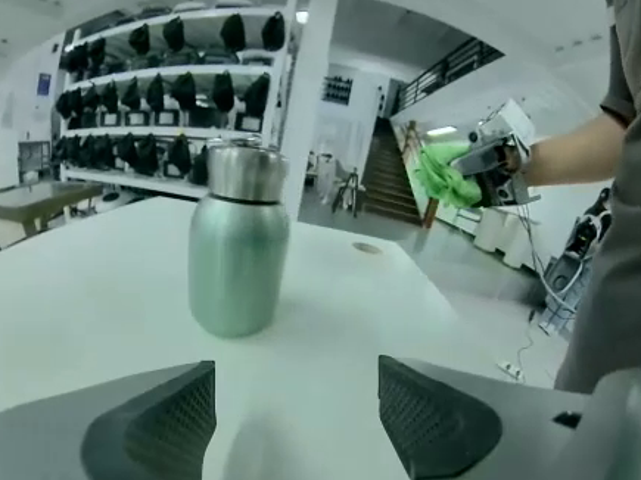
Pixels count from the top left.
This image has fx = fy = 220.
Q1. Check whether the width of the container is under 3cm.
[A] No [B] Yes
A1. [A] No

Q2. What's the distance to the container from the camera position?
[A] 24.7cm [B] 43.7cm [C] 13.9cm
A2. [C] 13.9cm

